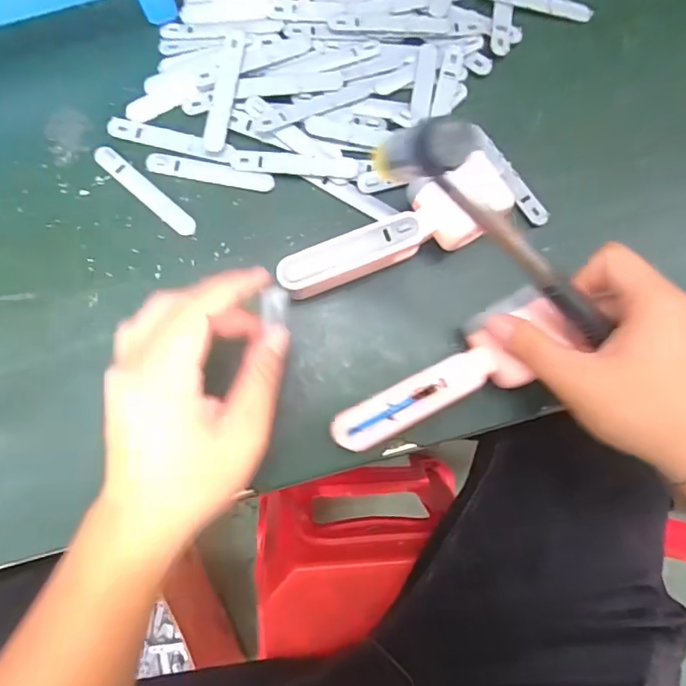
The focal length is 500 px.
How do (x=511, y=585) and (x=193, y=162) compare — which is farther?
(x=511, y=585)

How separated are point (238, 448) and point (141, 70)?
0.31 metres

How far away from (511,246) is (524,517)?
11.64 inches

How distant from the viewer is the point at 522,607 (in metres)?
0.42

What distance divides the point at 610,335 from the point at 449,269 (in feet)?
0.41

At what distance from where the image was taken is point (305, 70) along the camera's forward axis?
15.06 inches

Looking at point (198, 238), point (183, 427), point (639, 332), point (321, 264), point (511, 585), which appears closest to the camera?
point (183, 427)

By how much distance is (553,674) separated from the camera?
397 mm

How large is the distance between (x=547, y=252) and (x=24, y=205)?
393mm

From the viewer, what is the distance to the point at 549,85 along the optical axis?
39.4cm

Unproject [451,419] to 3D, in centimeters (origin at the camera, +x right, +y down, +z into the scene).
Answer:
(7.8, 5.4, 35.5)

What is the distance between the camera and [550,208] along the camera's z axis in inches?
14.95

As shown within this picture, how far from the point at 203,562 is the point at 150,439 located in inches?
35.66

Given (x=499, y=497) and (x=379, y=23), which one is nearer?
(x=379, y=23)

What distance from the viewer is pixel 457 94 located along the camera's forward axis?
1.264 feet

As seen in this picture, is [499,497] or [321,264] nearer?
[321,264]

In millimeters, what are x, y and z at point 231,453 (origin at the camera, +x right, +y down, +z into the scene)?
(-59, 58, 260)

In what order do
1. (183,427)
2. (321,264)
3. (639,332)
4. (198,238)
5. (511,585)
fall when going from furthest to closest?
(511,585) → (198,238) → (321,264) → (639,332) → (183,427)

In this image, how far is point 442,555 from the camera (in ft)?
1.56

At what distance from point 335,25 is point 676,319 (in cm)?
32.2

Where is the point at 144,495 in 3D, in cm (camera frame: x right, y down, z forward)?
(-9.6, 7.4, 24.3)

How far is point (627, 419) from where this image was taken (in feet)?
0.90

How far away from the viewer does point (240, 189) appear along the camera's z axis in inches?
14.74
